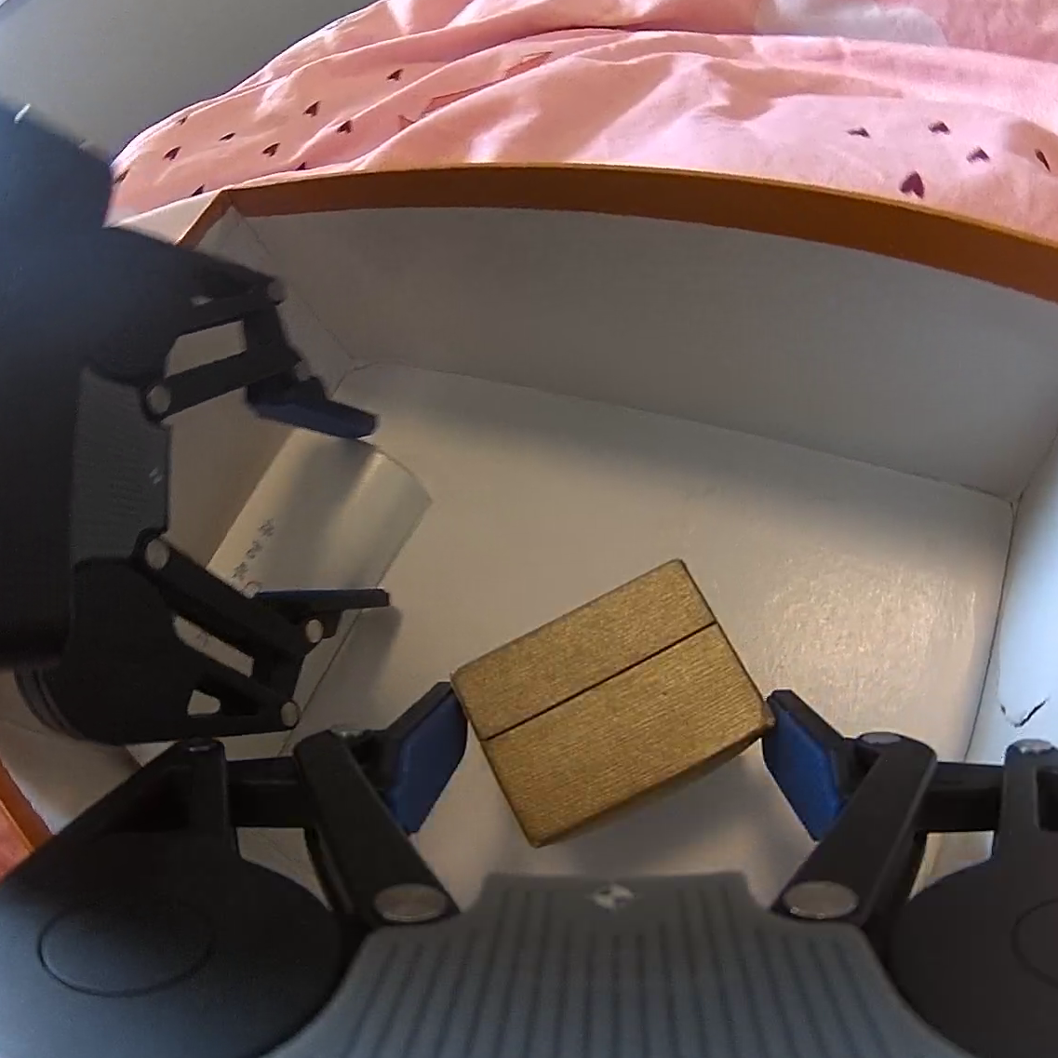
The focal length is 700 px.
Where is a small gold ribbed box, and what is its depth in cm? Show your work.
Position in the image: (626, 695)
Opposite edges: (490, 764), (729, 644)
Apparent size = sqrt((729 - 490)**2 + (764 - 644)**2) = 267 px
Actual size ~ 5.2 cm
Distance = focal length * actual size / apparent size = 700 * 5.2 / 267 = 13.6 cm
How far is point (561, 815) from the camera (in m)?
0.12
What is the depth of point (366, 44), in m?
0.46
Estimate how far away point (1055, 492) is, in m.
0.16
